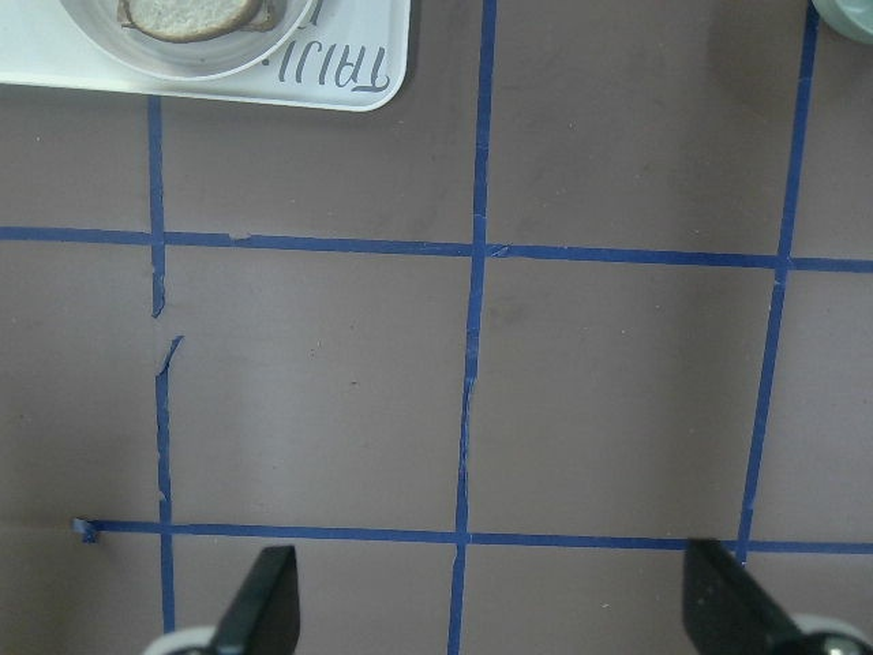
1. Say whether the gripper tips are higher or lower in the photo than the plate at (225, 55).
lower
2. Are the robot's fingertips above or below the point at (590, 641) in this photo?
above
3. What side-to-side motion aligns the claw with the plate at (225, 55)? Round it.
17 cm left
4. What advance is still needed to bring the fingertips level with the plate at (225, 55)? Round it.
32 cm
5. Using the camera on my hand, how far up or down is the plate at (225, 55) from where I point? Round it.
22 cm up
